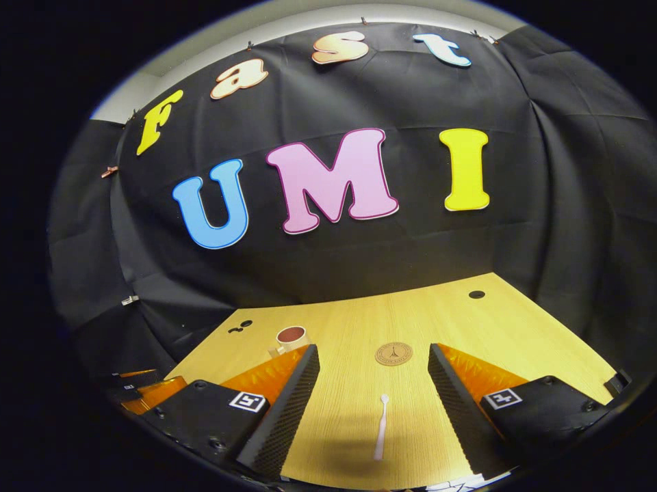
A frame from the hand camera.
> Report the point-to-point distance between the spot at pixel 269,351 and the spot at pixel 374,204.
A: 532 millimetres B: 305 millimetres
A
> How far does the spot at pixel 421,386 lie from the point of view of this shot?
A: 151 millimetres B: 318 millimetres
B
> the spot at pixel 522,238 vs the spot at pixel 348,372, which is further away
A: the spot at pixel 348,372 B: the spot at pixel 522,238
B
> Estimate the real-world distance between the spot at pixel 348,372 and the spot at pixel 522,238.
A: 1429 millimetres B: 796 millimetres
B
> I need to know: is the spot at pixel 523,258 over 300 millimetres from the camera?
A: No B: Yes
B
> Depth estimate for the spot at pixel 349,249, please.
A: 494 millimetres B: 706 millimetres C: 1009 millimetres D: 346 millimetres
B
> What's the camera's distance to the spot at pixel 374,204?
A: 641 millimetres B: 359 millimetres
A
> depth from camera for the spot at pixel 269,351
A: 744 millimetres B: 421 millimetres
B
